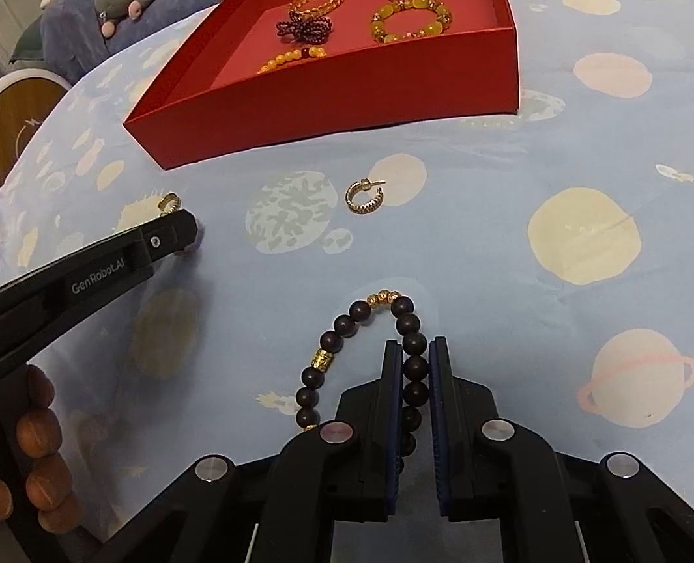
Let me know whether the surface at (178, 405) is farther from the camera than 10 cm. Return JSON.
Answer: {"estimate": true}
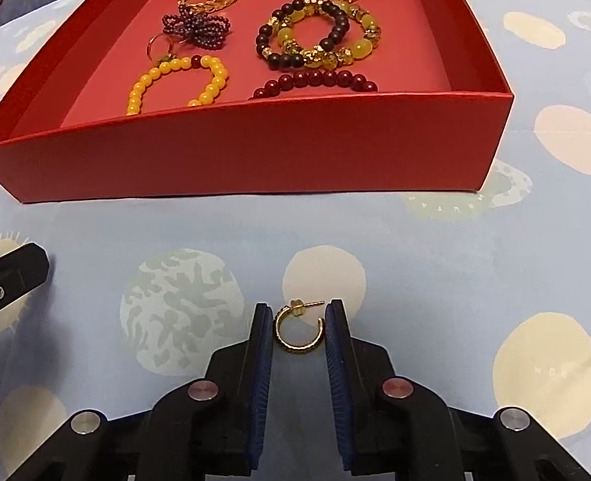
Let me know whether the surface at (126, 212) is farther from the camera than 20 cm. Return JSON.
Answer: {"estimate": false}
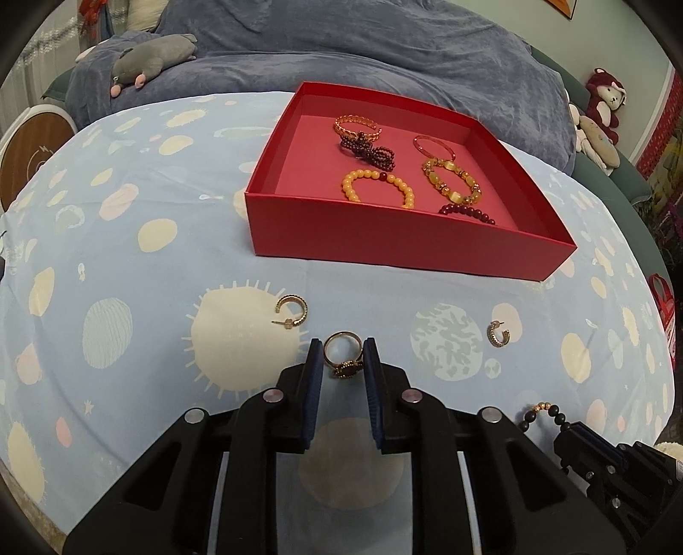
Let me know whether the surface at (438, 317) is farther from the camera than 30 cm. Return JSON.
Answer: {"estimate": false}
